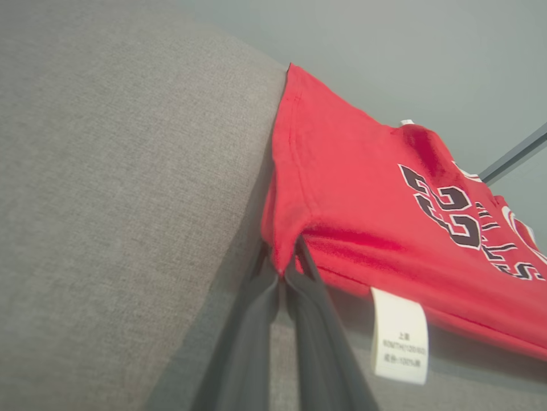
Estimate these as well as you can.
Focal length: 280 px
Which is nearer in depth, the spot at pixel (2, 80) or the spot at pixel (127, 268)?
the spot at pixel (127, 268)
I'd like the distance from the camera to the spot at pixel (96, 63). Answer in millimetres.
191mm
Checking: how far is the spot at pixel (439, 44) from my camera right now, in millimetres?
579mm
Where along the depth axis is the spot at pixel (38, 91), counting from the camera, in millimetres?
157mm
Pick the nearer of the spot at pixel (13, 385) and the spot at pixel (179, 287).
the spot at pixel (13, 385)
